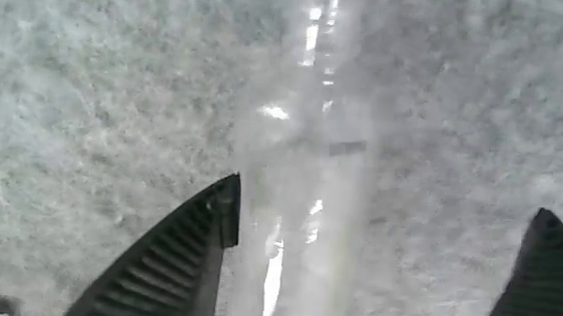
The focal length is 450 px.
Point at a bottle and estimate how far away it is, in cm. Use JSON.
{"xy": [304, 129], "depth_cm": 15.1}
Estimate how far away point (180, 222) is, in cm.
10.6
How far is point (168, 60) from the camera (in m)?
0.143
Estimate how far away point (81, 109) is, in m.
0.154
